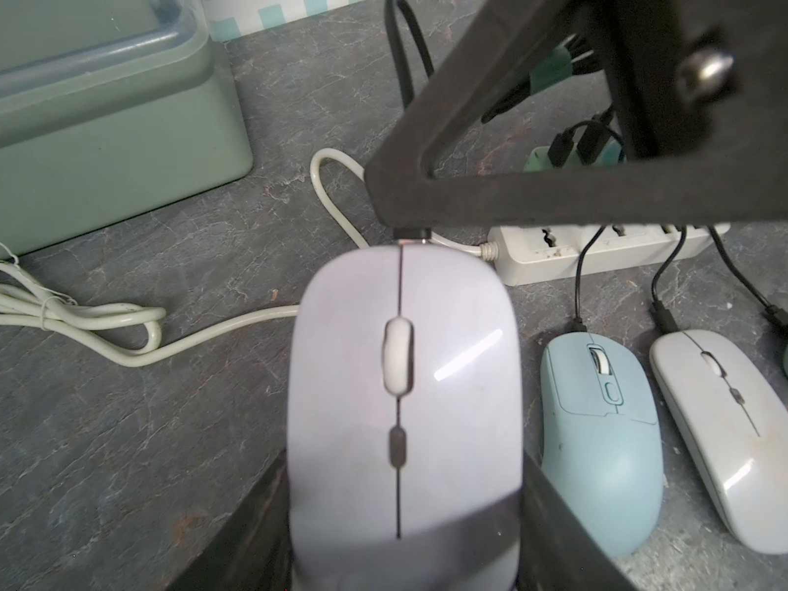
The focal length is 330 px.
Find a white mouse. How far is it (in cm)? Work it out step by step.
Location: (405, 434)
Endpoints: (288, 417), (521, 417)
Span in pixels = 521 - 288 = 233 px
Physical span: about 5.4 cm
Depth = focal length * physical span / span in pixels = 330 * 5.4 / 233 = 7.6 cm
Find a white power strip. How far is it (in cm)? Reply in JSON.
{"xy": [537, 251], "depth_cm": 22.4}
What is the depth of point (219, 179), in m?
0.270
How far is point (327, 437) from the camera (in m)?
0.075
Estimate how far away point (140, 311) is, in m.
0.220
